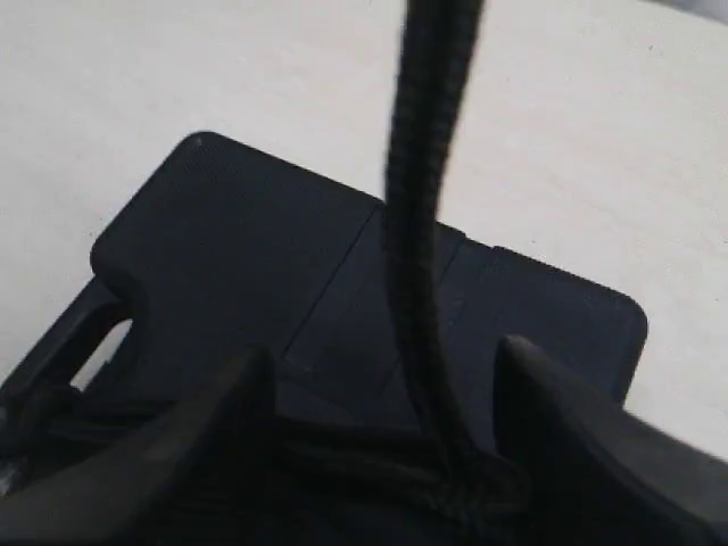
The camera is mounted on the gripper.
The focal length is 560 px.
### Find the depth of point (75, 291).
Judging by eye, point (75, 291) is 0.294 m from the camera.

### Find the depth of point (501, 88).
Judging by eye, point (501, 88) is 0.349 m from the camera.

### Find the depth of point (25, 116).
Judging by eye, point (25, 116) is 0.361 m from the camera.

